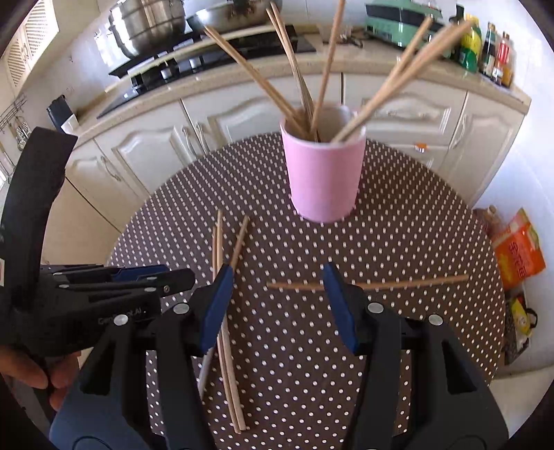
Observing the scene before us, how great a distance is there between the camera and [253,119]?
1.693 ft

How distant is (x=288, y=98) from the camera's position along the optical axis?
463 millimetres

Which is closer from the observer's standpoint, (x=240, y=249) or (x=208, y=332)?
(x=208, y=332)

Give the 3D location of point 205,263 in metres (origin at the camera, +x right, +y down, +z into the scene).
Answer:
(-0.086, 0.059, 0.234)

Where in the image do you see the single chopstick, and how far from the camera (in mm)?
(408,284), 185 mm

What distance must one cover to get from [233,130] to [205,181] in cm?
28.9

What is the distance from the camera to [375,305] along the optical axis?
0.253ft

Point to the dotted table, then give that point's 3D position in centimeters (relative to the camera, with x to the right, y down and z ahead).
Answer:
(416,242), at (15.8, 3.4, 20.9)

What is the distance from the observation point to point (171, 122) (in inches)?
19.85

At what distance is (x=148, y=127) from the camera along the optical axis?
51.0 centimetres

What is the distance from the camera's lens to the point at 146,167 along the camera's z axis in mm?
643

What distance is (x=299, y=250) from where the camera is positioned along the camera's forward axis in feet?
0.749

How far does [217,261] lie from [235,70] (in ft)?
1.340

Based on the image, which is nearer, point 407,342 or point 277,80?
point 407,342

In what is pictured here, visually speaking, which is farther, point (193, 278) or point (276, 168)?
point (276, 168)

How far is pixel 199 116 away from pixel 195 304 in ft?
1.769

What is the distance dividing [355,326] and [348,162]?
13.8 centimetres

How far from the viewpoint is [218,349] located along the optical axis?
174 mm

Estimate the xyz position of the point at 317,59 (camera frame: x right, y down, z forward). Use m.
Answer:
(0.084, -0.336, 0.373)
